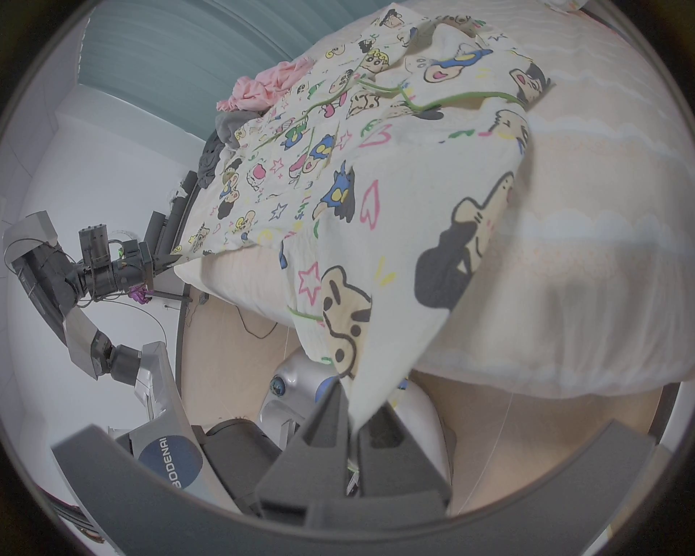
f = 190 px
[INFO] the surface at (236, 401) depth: 93.0 centimetres
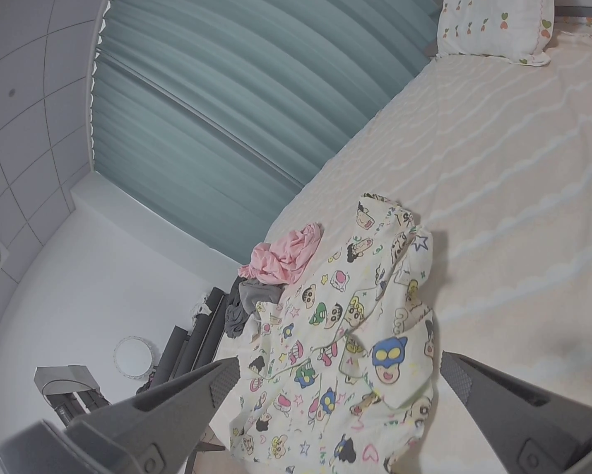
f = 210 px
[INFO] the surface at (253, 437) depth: 35.6 centimetres
